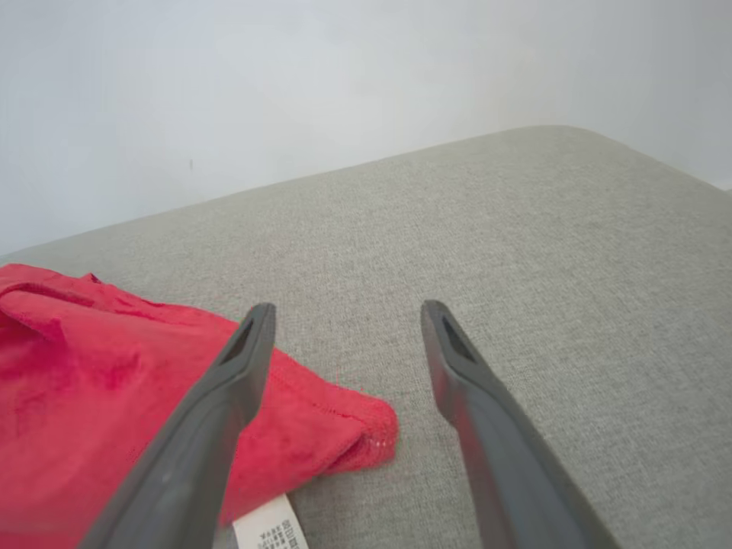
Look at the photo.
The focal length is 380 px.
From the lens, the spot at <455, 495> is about 13.4 cm away.
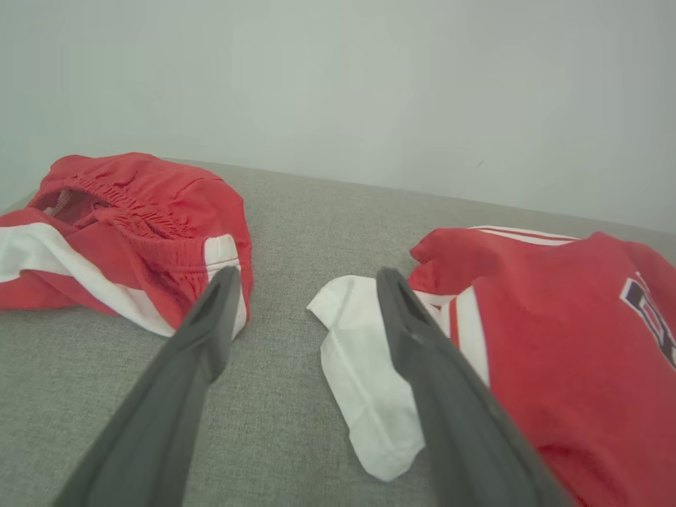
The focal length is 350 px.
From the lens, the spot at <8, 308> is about 17.4 cm away.
